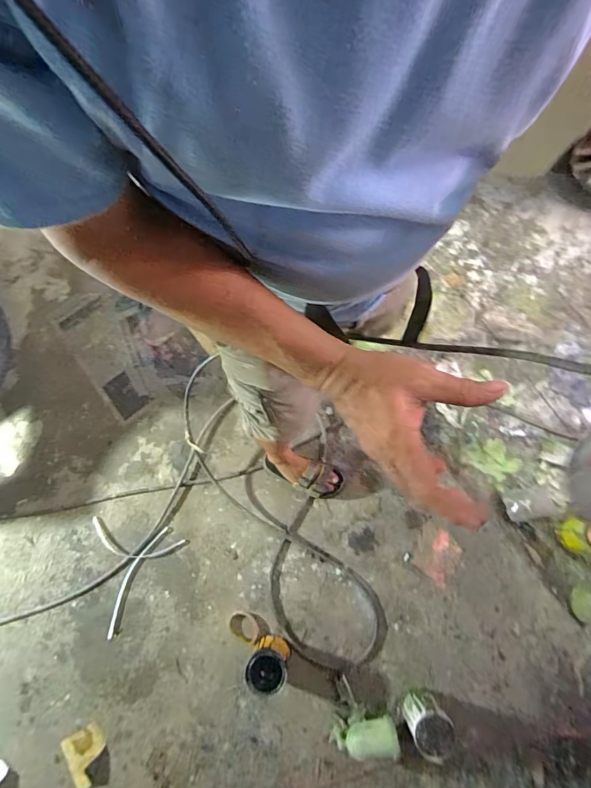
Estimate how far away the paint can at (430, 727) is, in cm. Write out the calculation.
Edge pixels: (411, 690), (443, 763)
Actual size: about 20.8 cm
Apparent size = sqrt((443 - 411)^2 + (763 - 690)^2) = 80 px
Focal length: about 400 px
Distance = focal length * actual size / apparent size = 400 * 20.8 / 80 = 104.0 cm
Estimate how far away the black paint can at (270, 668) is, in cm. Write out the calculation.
Edge pixels: (268, 633), (268, 696)
Actual size: about 16.9 cm
Apparent size = 696 - 633 = 63 px
Distance = focal length * actual size / apparent size = 400 * 16.9 / 63 = 107.3 cm
